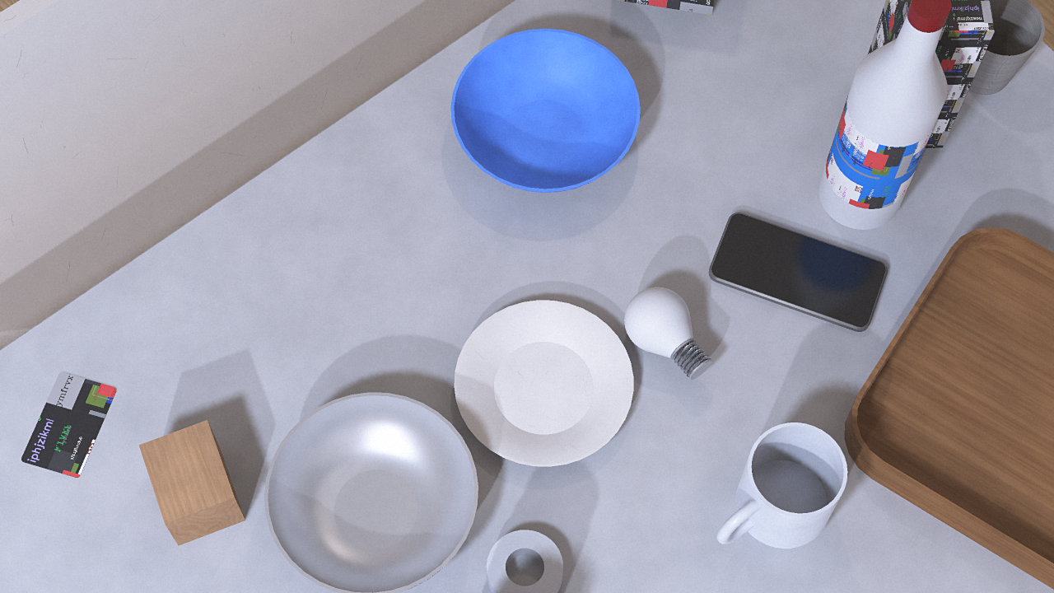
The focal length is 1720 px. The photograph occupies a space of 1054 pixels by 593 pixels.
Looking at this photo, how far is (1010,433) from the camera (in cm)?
147.3

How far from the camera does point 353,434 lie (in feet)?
4.777

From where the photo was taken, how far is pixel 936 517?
56.81 inches

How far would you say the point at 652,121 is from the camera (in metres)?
1.606

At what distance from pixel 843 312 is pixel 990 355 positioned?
132 millimetres

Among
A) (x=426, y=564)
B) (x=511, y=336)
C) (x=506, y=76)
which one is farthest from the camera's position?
(x=506, y=76)

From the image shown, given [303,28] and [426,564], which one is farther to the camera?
[303,28]

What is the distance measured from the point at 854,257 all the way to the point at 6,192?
0.768m

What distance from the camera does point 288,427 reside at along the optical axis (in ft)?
4.843

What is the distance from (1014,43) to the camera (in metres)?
1.608

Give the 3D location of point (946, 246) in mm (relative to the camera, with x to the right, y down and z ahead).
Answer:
(379, -45, 1552)

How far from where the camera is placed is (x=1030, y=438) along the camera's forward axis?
1.471m

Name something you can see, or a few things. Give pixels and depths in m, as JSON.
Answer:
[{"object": "cup", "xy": [1010, 41], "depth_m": 1.611}, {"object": "bottle", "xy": [887, 122], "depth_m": 1.392}]

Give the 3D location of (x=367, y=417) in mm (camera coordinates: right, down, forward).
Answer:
(-135, 102, 1452)

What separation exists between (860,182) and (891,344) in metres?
0.143

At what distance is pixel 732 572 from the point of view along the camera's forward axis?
1.424 meters

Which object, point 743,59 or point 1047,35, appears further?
point 1047,35

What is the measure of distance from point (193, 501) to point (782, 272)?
551mm
